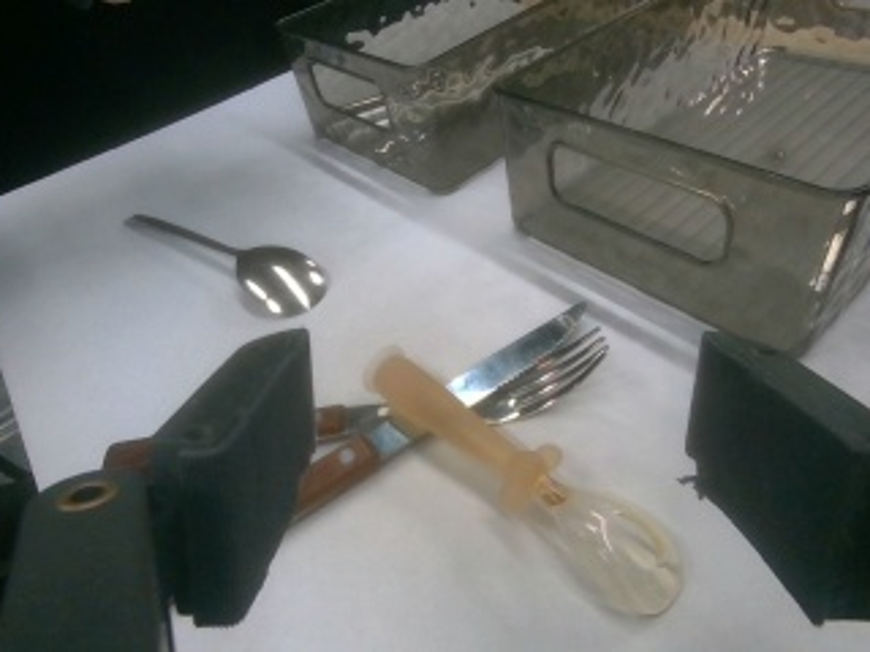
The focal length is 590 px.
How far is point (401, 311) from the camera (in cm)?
28.1
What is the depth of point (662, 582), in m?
0.175
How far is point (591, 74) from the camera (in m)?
0.300
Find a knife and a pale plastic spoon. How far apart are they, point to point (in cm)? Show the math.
Knife: pixel (354, 460), depth ≈ 21.2 cm
Pale plastic spoon: pixel (618, 550), depth ≈ 18.4 cm
Difference across the image ≈ 9.0 cm
Depth difference = 21.2 - 18.4 = 2.8 cm
Distance = √(difference across the image² + depth difference²) = √(9.0² + 2.8²) = 9.4 cm
